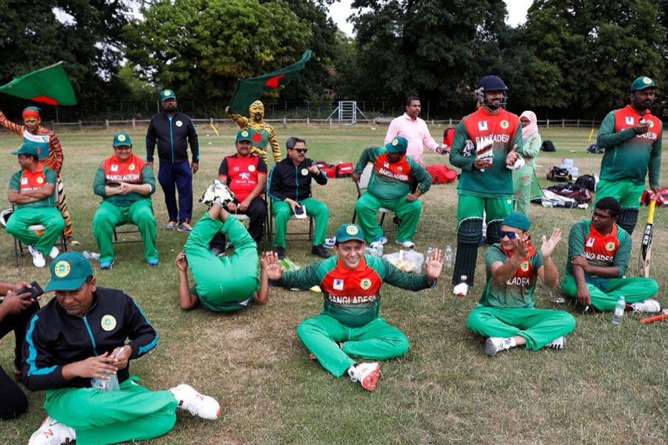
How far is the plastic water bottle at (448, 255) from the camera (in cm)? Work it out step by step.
Edge pixels: (448, 245), (447, 269)
Physical size ≈ 34.1 cm
Apparent size = sqrt((448 - 447)^2 + (269 - 245)^2) = 24 px
Focal length ≈ 510 px
Distance = focal length * physical size / apparent size = 510 * 34.1 / 24 = 724.6 cm
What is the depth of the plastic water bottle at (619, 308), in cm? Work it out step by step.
Edge pixels: (622, 295), (616, 324)
Physical size ≈ 30.0 cm
Apparent size = sqrt((622 - 616)^2 + (324 - 295)^2) = 30 px
Distance = focal length * physical size / apparent size = 510 * 30.0 / 30 = 510.0 cm
